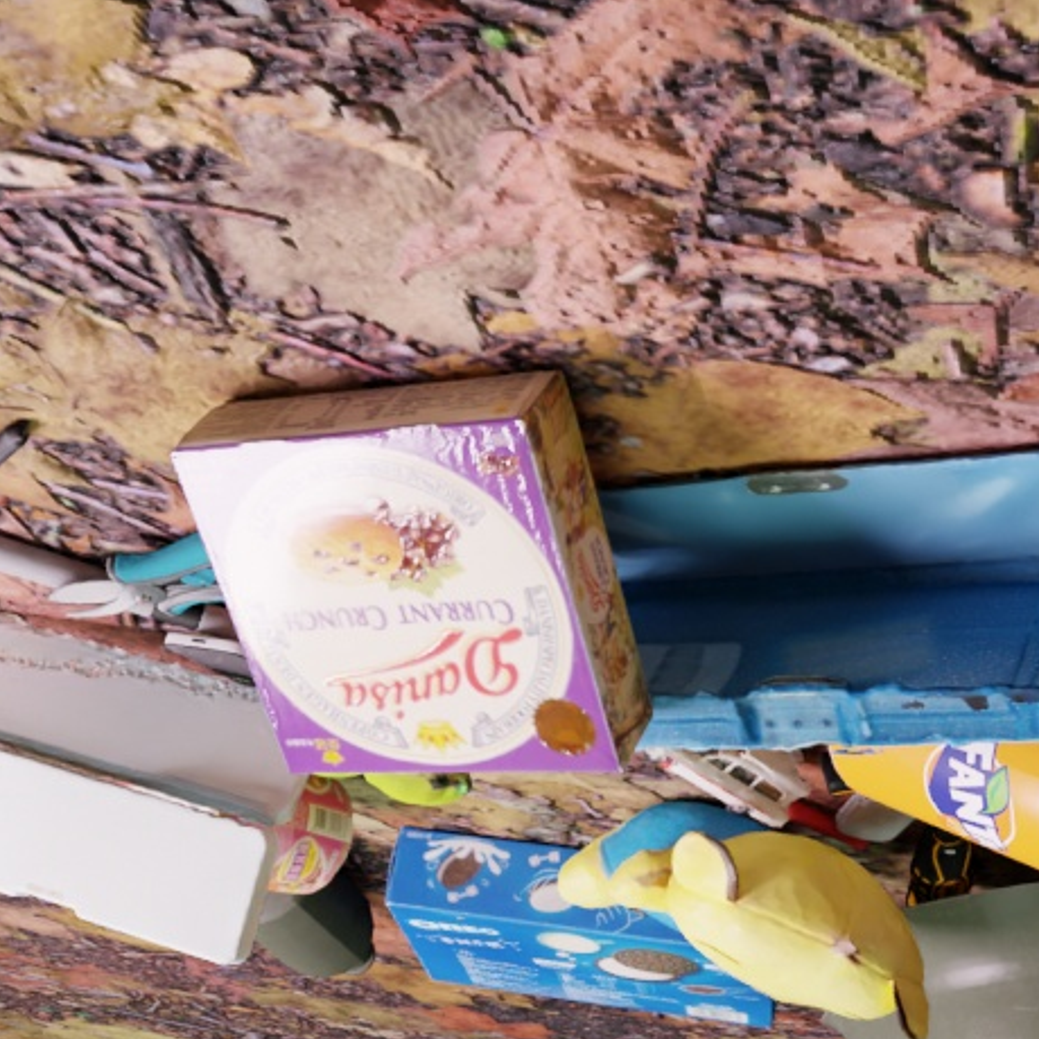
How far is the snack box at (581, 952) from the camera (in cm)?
131.6
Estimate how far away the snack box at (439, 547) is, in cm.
75.9
